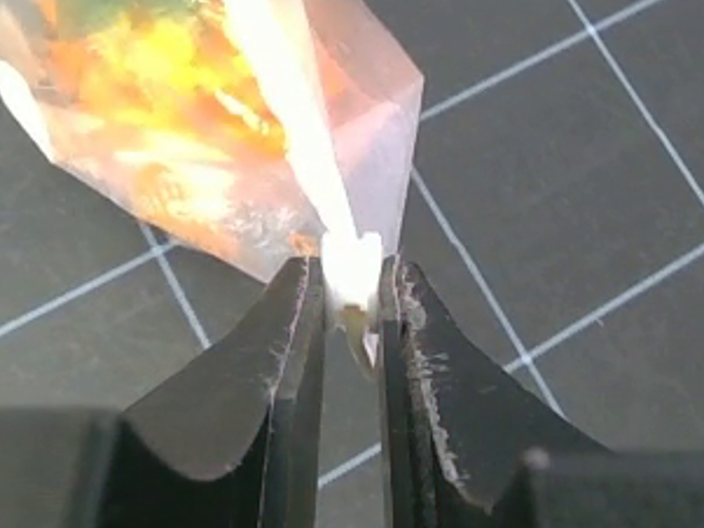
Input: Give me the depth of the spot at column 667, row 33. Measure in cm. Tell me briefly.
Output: Measured from the camera, the spot at column 667, row 33 is 41.1 centimeters away.
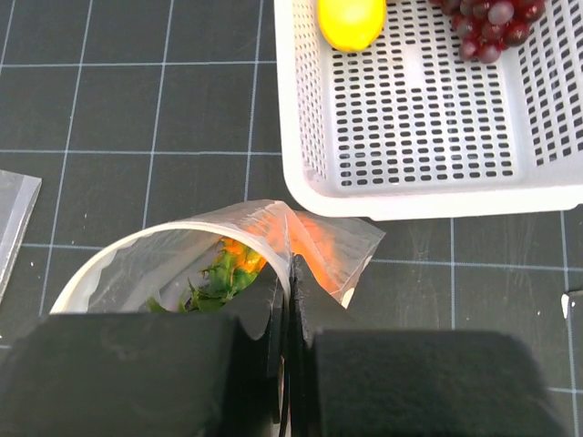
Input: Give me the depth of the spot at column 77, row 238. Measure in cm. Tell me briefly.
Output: Measured from the camera, the spot at column 77, row 238 is 38.3 centimeters away.
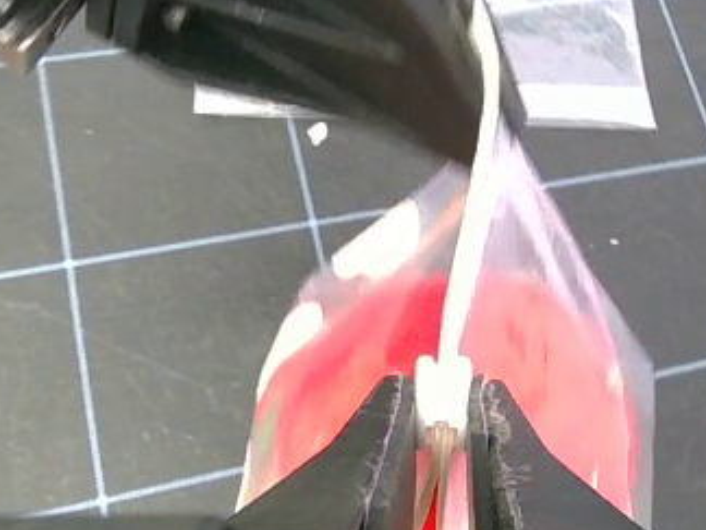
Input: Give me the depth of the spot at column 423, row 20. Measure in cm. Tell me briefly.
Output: Measured from the camera, the spot at column 423, row 20 is 15.4 centimeters away.
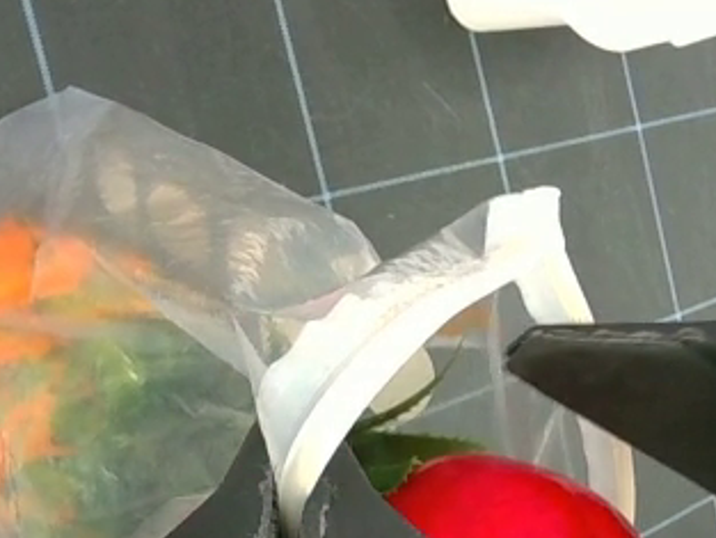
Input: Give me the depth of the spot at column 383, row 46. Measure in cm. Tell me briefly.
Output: Measured from the camera, the spot at column 383, row 46 is 42.9 centimeters away.
